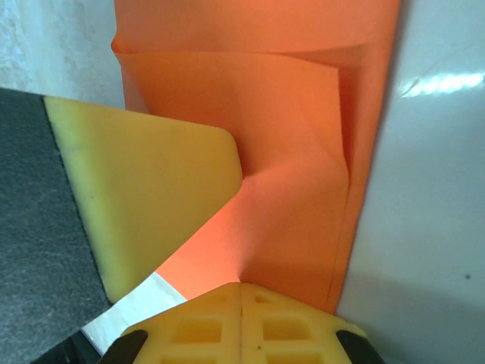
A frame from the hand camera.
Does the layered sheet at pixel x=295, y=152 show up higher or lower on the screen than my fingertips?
higher

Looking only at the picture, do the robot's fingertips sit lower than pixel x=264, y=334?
no

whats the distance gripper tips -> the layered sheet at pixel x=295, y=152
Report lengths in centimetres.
5.2 cm

